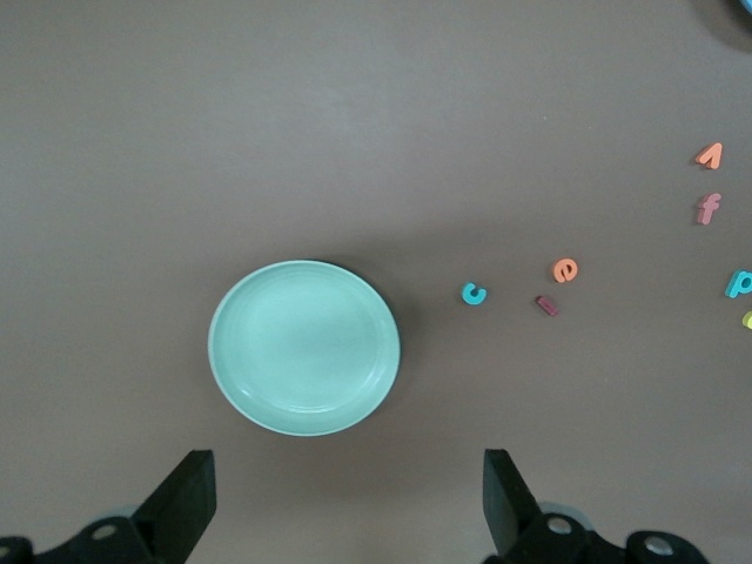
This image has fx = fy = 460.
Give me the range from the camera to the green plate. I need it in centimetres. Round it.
49cm
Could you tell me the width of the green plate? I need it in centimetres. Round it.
20cm
